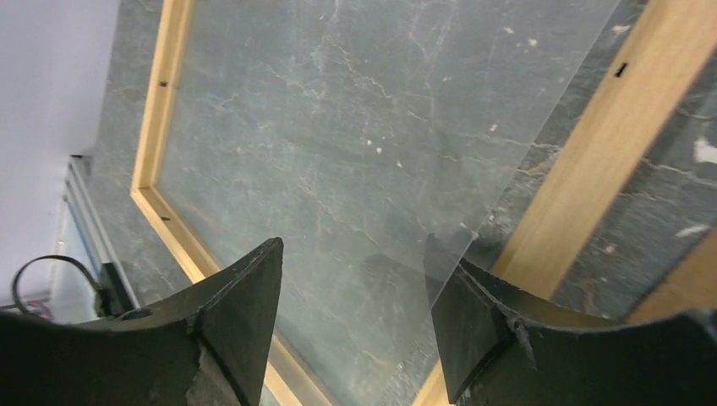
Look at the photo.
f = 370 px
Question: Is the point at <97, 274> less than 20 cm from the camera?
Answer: no

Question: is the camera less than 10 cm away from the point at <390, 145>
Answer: no

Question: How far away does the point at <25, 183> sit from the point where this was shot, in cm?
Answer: 52 cm

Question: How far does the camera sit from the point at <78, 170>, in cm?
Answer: 52 cm

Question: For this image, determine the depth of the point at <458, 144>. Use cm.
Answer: 15 cm

